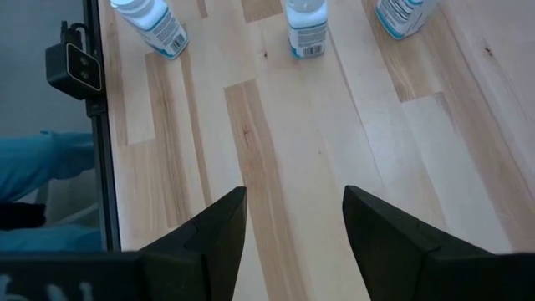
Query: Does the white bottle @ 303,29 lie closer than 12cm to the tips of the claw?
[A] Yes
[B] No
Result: B
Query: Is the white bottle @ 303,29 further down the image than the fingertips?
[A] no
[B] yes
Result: A
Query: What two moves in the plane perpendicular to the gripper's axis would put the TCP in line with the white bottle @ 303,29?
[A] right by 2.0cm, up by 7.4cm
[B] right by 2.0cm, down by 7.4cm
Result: A
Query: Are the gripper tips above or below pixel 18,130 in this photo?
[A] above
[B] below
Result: B
